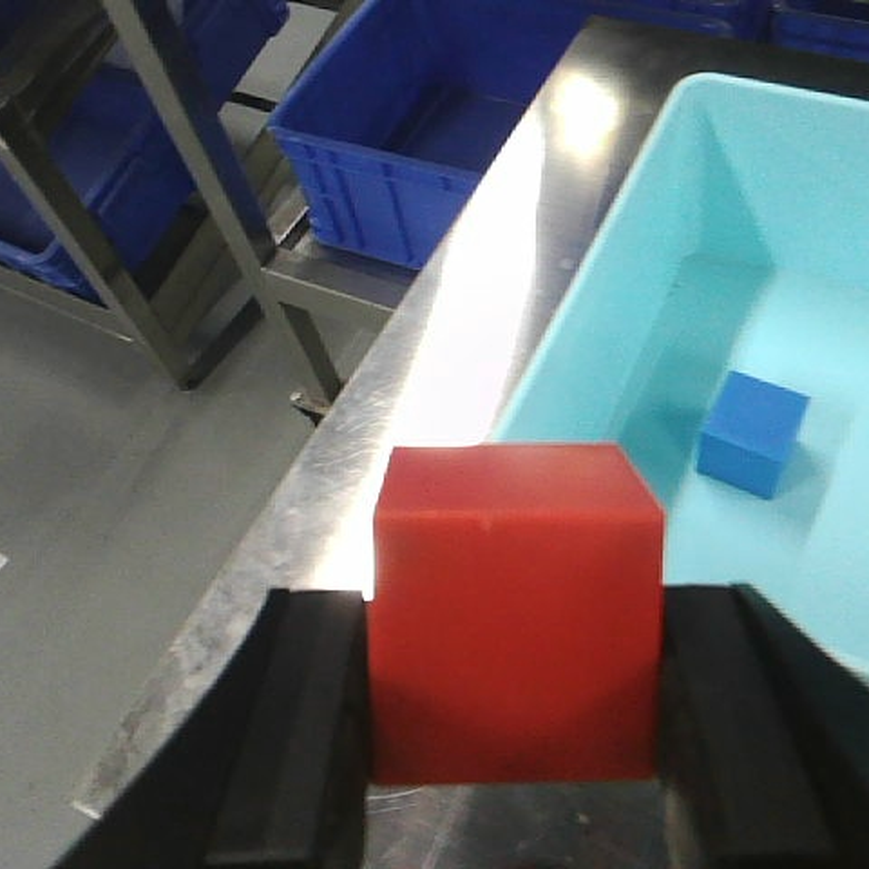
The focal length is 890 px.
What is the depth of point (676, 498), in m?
0.38
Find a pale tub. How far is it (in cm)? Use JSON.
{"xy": [643, 272], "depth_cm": 39.9}
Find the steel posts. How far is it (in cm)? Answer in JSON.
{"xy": [212, 181], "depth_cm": 89.4}
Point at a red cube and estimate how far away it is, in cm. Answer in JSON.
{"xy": [516, 607], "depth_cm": 10.2}
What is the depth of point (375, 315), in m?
0.96
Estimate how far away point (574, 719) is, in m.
0.11
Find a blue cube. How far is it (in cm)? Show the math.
Location: (755, 433)
Edge pixels: (730, 484), (769, 385)
Span in the image = √((769 − 730)² + (484 − 385)²) = 106 px
Physical span ≈ 4.5 cm
Depth = focal length × physical span ÷ span in the image = 890 × 4.5 ÷ 106 = 37.8 cm
